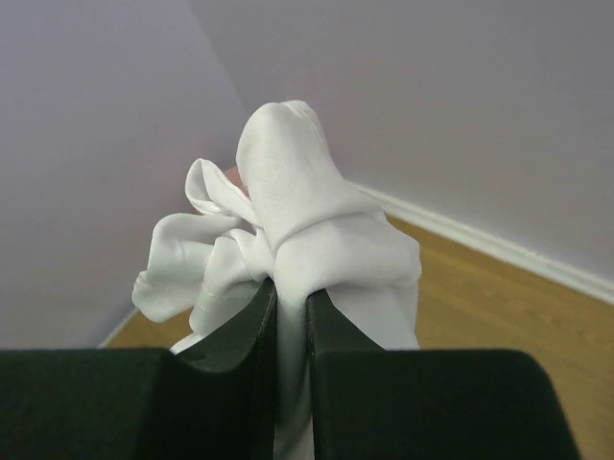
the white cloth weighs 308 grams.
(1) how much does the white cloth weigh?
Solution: the white cloth weighs 308 grams.
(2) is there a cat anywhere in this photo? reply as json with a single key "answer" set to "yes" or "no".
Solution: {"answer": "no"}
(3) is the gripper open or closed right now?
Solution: it's closed, with fabric pinched between its fingers.
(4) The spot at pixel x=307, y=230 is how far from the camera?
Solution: 12.4cm
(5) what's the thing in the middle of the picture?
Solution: a bunched-up white cloth
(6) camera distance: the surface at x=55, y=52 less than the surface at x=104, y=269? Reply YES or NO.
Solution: YES
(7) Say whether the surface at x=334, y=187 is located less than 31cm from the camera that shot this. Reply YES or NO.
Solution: YES
